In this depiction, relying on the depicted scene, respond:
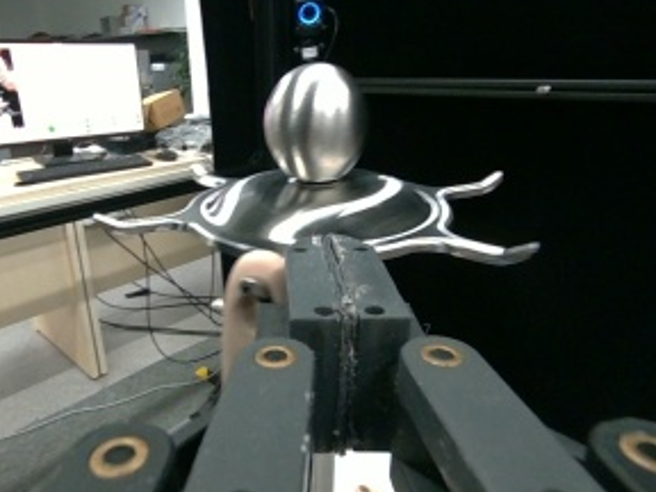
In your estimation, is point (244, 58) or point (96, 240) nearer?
point (244, 58)

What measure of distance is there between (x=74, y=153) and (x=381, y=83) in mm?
1056

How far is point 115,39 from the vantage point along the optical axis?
1532mm

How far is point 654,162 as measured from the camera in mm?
947

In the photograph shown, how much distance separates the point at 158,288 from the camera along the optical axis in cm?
204.1

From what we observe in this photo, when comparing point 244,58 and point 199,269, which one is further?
point 199,269

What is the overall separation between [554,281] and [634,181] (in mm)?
249

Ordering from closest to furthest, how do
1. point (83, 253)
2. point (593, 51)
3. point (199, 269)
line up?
point (593, 51) < point (83, 253) < point (199, 269)

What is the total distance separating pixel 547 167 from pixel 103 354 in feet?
4.453

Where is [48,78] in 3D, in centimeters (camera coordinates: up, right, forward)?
(51.4, -85.5, 142.8)

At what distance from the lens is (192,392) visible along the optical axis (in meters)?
1.478

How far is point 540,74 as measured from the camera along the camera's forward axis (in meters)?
0.991

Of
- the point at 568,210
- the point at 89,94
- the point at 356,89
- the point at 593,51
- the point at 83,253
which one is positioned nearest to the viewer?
the point at 356,89

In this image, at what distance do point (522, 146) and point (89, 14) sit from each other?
428.6cm

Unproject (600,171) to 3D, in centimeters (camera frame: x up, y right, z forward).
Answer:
(14.3, 52.3, 99.6)

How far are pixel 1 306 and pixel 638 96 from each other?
1.523 meters

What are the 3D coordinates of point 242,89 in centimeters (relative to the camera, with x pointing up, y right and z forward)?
(40.7, -22.4, 126.6)

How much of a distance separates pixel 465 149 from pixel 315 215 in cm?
105.3

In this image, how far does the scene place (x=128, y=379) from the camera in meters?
1.515

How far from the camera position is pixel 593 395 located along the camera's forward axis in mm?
1114

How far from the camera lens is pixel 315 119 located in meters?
0.142

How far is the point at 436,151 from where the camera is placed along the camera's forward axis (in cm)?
116.0
